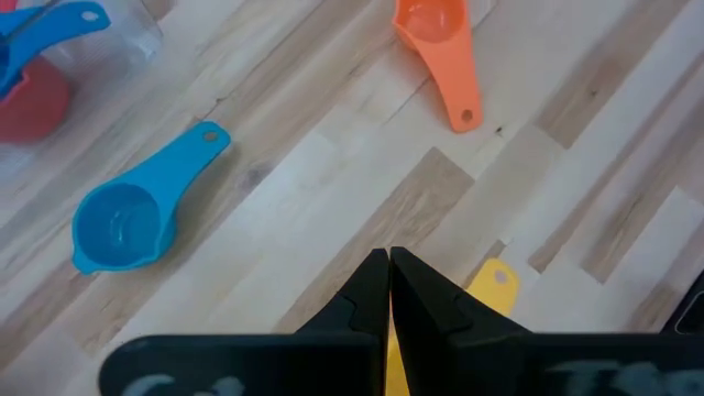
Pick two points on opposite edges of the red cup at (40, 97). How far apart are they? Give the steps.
Physical span ~ 7.1 cm
Edges: (8, 142), (60, 71)
Apparent span = sqrt((60 - 8)**2 + (142 - 71)**2) = 88 px
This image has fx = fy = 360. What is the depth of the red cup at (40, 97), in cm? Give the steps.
Distance = focal length * physical span / apparent span = 360 * 7.1 / 88 = 29.0 cm
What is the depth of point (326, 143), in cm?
30.2
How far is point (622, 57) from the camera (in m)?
0.319
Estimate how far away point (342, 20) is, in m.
0.323
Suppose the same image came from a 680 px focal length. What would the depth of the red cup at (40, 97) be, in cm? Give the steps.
Distance = focal length * physical span / apparent span = 680 * 7.1 / 88 = 54.9 cm
